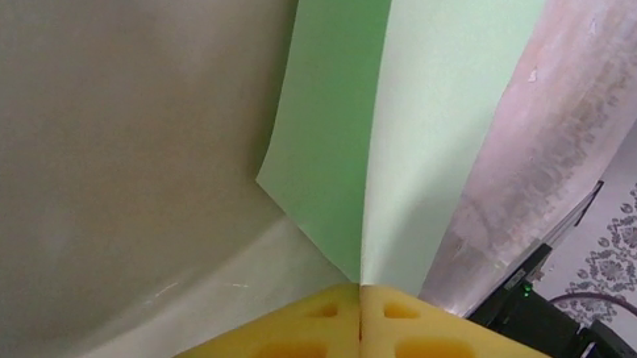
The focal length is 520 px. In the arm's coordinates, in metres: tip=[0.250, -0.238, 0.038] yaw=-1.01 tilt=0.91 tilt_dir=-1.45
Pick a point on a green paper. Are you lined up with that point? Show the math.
Green paper: pixel (313, 174)
Where the gripper would land if lowered straight down: (270, 235)
Gap right in the picture ≈ 0.003 m
Gap up in the picture ≈ 0.026 m
Picture right, in the arm's axes = (cos(yaw), sin(yaw)) = (cos(-1.01), sin(-1.01)) = (0.532, -0.847)
Picture up, in the arm's axes = (-sin(yaw), cos(yaw)) = (0.847, 0.532)
Move = gap right * picture right + gap up * picture up = 0.003 * (0.532, -0.847) + 0.026 * (0.847, 0.532) = (0.024, 0.011) m
Goal = tip + move = (0.250, -0.238) + (0.024, 0.011) = (0.274, -0.227) m
Distance to move = sqrt(0.024^2 + 0.011^2) = 0.026 m
Lined up (within 0.02 m)? 0.026 >= 0.02, so no
